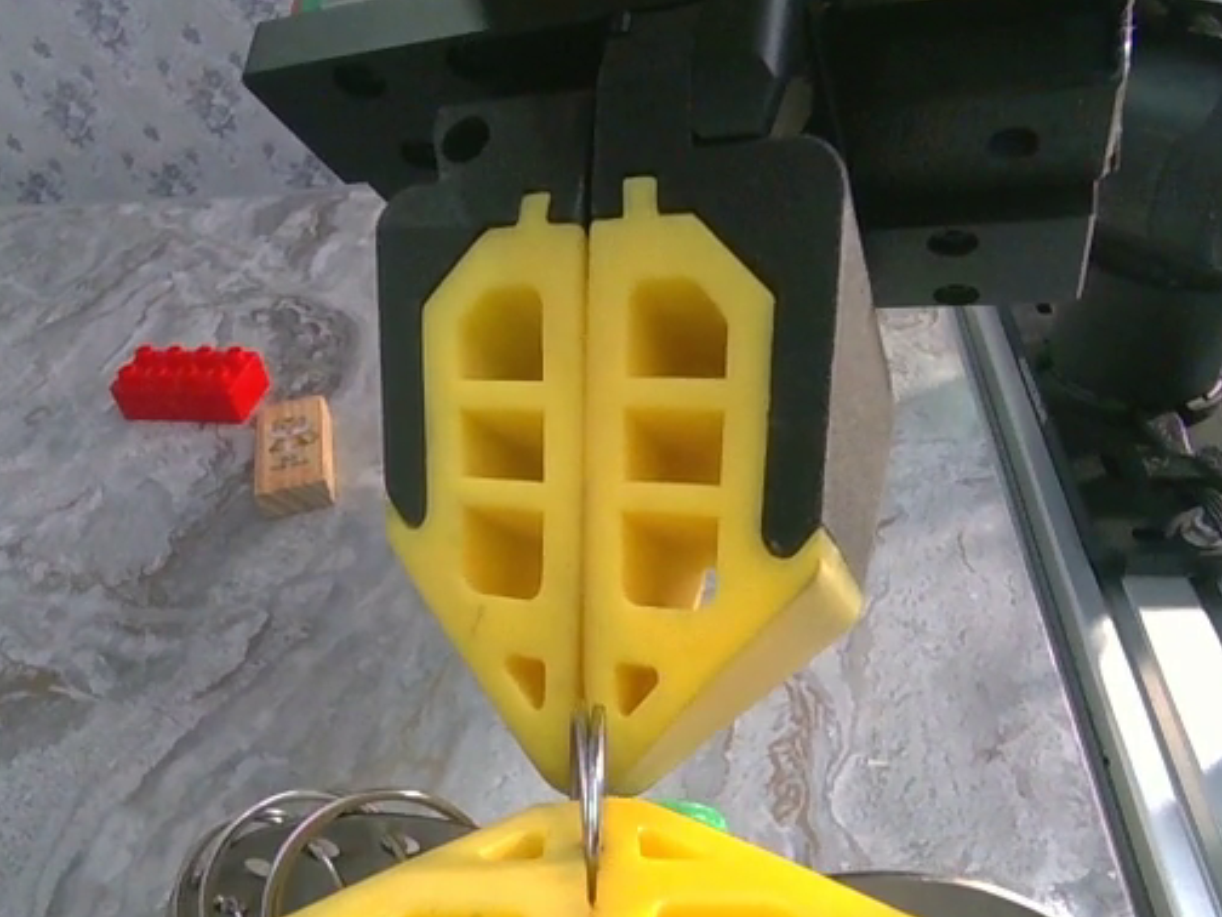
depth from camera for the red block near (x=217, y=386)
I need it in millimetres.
432 millimetres.
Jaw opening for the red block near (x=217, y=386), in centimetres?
3.3 centimetres.
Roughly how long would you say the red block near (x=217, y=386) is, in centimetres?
7.1 centimetres.
